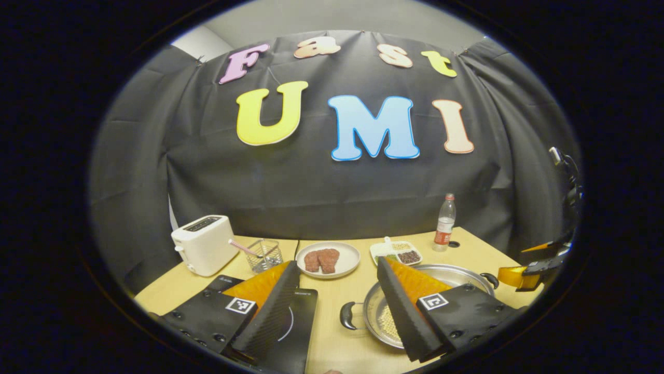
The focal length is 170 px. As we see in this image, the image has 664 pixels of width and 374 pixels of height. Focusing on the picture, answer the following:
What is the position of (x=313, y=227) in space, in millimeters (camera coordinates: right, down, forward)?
(-78, 185, 697)

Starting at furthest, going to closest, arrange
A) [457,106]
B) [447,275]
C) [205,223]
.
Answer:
[457,106] → [205,223] → [447,275]

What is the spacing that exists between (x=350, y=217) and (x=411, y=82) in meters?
0.81

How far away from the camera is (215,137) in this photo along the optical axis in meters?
0.62

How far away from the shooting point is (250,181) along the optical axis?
2.159 feet

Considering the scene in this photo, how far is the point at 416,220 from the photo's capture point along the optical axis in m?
0.66

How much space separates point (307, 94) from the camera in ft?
2.01

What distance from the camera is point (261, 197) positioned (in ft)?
2.21

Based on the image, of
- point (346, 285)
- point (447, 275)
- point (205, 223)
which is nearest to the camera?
point (447, 275)

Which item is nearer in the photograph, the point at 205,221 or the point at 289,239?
the point at 205,221

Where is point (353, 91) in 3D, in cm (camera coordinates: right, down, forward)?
(9.5, -48.8, 60.7)

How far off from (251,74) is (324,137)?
0.63 m

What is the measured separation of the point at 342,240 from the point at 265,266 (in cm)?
36.5

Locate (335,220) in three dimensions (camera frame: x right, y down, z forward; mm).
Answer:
(19, 148, 687)

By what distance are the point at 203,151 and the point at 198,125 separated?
0.19 meters

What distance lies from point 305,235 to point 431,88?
3.425 feet

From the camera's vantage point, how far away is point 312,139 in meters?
0.63

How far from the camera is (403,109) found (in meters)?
0.60

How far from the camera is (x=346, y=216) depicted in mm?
681

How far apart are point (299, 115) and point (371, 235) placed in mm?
659

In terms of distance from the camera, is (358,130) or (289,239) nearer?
(358,130)

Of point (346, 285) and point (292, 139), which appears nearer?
point (346, 285)

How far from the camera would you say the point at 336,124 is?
24.45 inches
